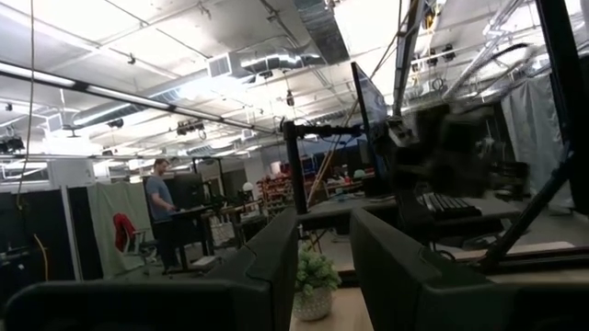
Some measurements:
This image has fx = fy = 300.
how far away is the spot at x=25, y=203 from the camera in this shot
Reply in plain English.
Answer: 269 centimeters, roughly.
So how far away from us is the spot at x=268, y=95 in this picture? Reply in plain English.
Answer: Looks like 491 centimeters.
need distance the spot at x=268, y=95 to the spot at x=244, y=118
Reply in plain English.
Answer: Somewhere around 58 centimeters.
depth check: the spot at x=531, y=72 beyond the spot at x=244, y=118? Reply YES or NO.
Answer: NO
